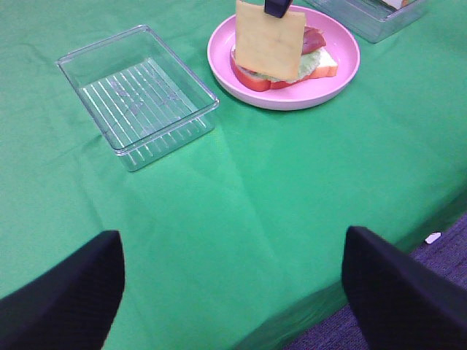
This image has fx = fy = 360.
Relative to my fingertips, how far to the side is the plate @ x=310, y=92?
Answer: 11.2 centimetres to the right.
If I want the fingers aimed exactly at the cheese @ x=268, y=40, how do I shift them without going forward?
Answer: 4.9 centimetres to the right and 5.2 centimetres up.
camera to the tray @ x=147, y=101 distance pls
Answer: About 49.2 centimetres.
Give the horizontal offset in the image from the fingertips to the tray @ x=147, y=101.
Answer: 11.0 centimetres to the left.
Does the TCP fall short of the cheese @ x=268, y=40 after 87 centimetres along its heading?
Answer: No.
